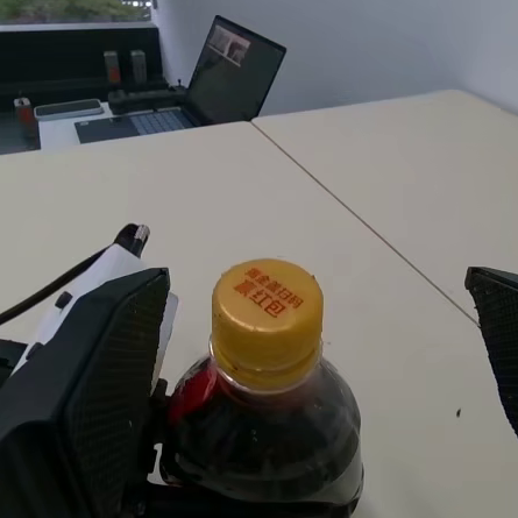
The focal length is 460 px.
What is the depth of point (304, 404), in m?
0.12
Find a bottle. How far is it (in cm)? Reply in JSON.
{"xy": [265, 416], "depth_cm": 11.7}
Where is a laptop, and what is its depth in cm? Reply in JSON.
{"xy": [239, 63], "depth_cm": 90.1}
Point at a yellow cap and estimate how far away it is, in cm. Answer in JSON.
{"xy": [268, 302], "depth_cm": 10.0}
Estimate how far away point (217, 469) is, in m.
0.12
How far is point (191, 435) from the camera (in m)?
0.13
